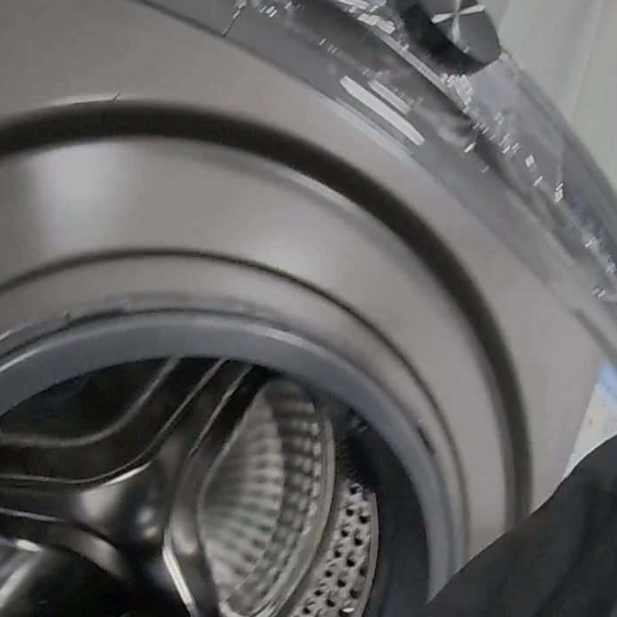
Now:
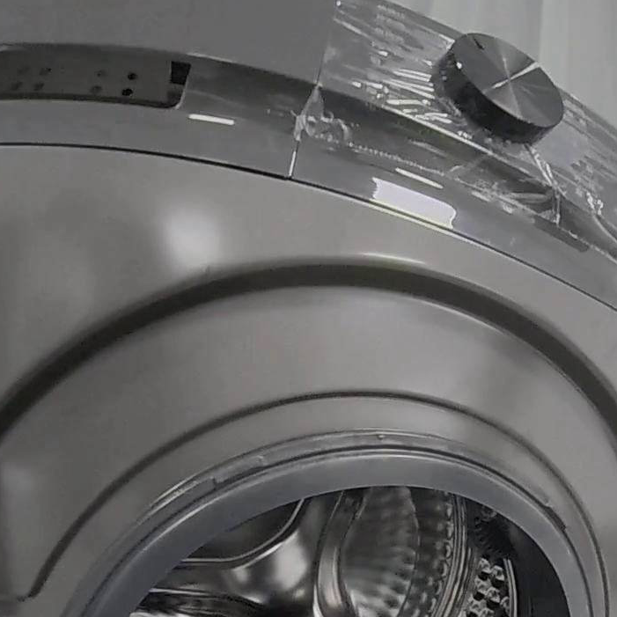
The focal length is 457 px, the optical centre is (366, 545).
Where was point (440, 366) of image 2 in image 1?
[330, 256]
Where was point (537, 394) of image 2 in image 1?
[423, 312]
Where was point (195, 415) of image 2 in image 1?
[62, 248]
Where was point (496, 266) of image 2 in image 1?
[404, 172]
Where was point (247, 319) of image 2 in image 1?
[141, 159]
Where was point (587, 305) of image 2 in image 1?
[485, 236]
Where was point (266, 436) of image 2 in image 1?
[134, 284]
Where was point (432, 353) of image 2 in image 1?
[324, 241]
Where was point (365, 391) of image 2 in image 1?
[248, 262]
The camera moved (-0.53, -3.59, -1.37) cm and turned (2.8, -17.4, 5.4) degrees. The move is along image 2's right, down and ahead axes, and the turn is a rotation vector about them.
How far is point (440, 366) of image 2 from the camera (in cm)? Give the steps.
Same point in image 1: (330, 256)
Lens distortion: too large to triangulate
Depth ≈ 19.1 cm
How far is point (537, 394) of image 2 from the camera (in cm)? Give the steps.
Same point in image 1: (423, 312)
Lens distortion: too large to triangulate
Depth ≈ 21.1 cm
